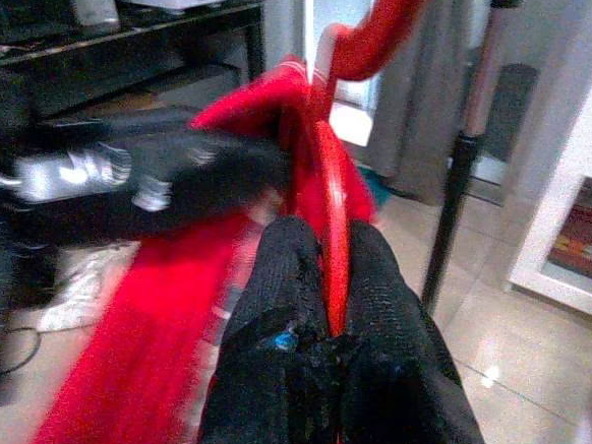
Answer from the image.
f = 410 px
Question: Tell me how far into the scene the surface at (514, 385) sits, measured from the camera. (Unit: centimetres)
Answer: 94.5cm.

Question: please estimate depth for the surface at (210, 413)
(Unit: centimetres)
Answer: 5.7cm.

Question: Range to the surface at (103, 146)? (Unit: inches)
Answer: 4.1in.

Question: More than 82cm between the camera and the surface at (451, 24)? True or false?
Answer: True.

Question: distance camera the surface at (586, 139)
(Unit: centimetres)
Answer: 87.1cm.

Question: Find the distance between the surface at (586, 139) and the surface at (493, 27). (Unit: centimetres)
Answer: 68.2cm.

